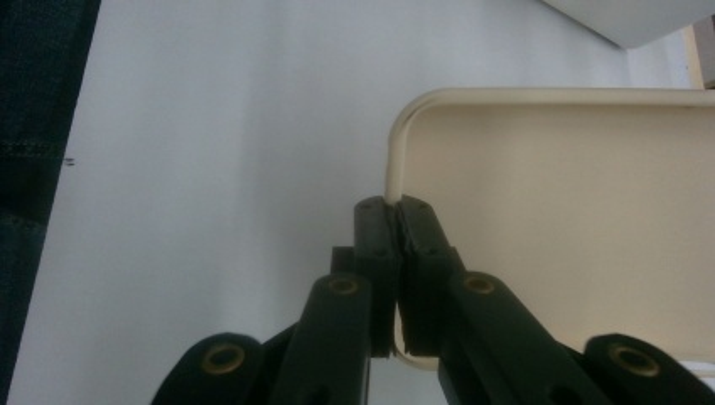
Where along the depth axis is pixel (27, 159), counting from the camera? In centimetres, please. Number only. Answer: 19.0
Pixel (579, 253) — depth? In centimetres, please. Number only. Answer: 9.6
how far away is pixel (609, 80) from the camera in this shot
In centimetres, please. Number only. Answer: 30.6
Can you tell how far pixel (139, 306) is from the camera? In centimetres, please. Number only. Answer: 13.2
